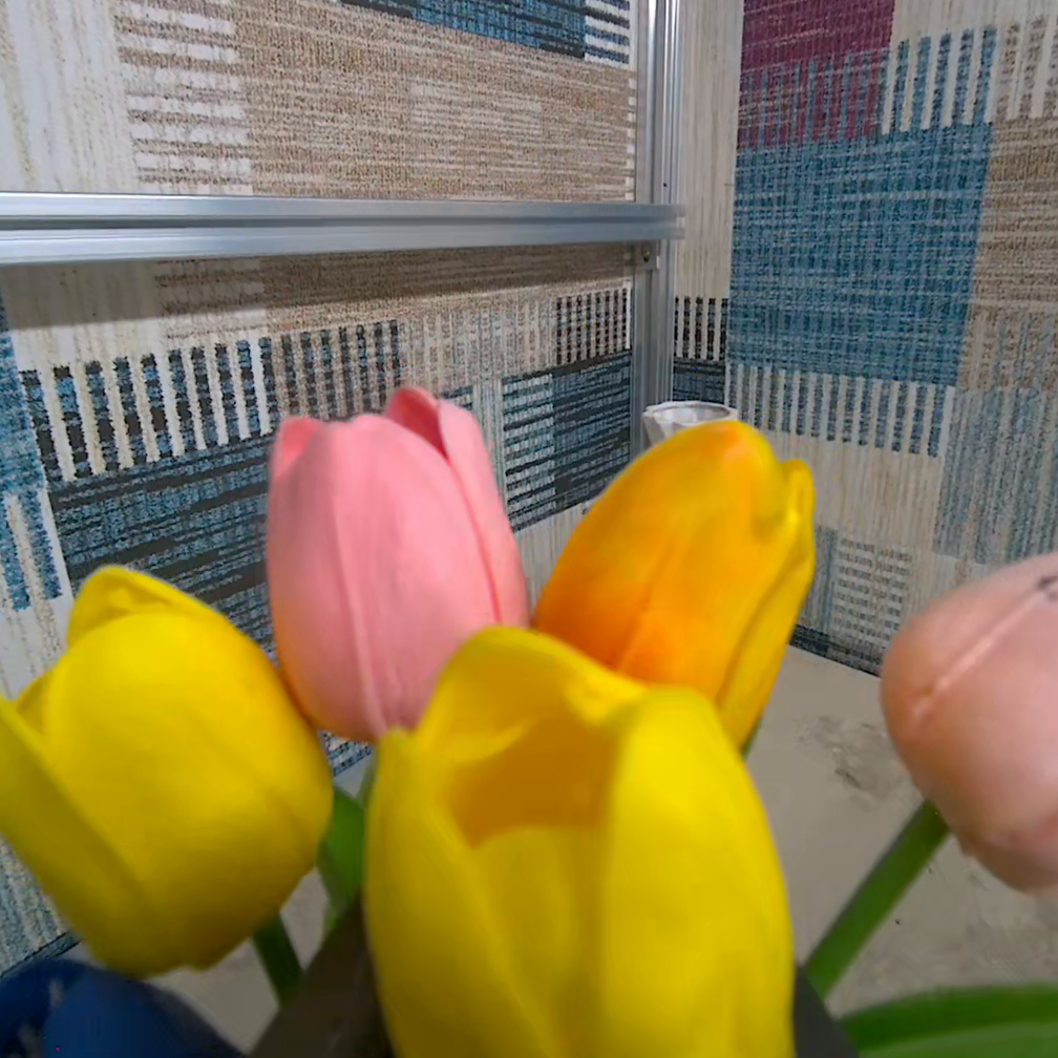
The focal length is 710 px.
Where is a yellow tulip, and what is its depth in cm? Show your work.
Position in the image: (151, 770)
Edges: (61, 657), (269, 917)
Apparent span = sqrt((269 - 61)^2 + (917 - 657)^2) = 333 px
Actual span: about 3.7 cm
Depth = focal length * actual span / apparent span = 710 * 3.7 / 333 = 7.9 cm
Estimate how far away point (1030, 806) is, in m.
0.082
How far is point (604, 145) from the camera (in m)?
0.677
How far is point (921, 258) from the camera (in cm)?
59.1
